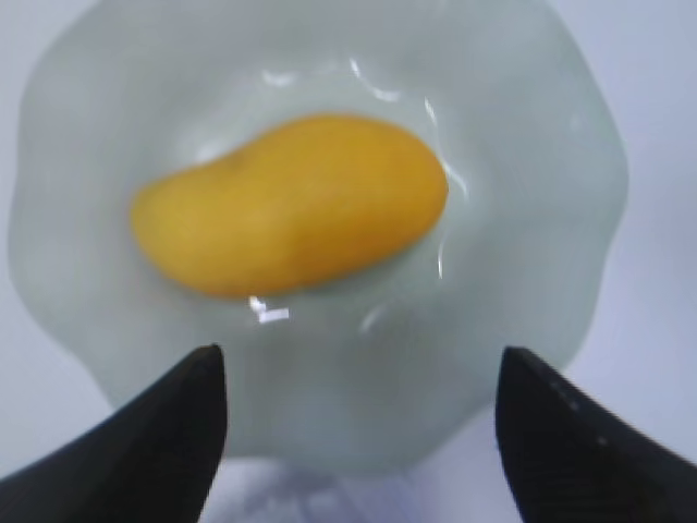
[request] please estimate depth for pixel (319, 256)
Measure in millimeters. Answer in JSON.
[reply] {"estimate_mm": 186}
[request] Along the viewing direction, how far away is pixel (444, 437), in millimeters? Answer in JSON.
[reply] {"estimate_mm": 232}
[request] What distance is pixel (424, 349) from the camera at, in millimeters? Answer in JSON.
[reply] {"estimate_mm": 234}
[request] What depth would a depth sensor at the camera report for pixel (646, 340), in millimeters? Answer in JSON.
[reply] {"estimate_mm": 243}
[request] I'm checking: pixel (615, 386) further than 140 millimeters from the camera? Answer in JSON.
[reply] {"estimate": true}
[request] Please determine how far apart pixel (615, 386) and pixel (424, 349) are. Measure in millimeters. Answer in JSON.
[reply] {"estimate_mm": 88}
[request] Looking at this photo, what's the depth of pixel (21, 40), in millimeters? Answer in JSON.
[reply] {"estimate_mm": 230}
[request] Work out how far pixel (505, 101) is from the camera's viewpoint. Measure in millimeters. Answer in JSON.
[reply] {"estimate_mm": 223}
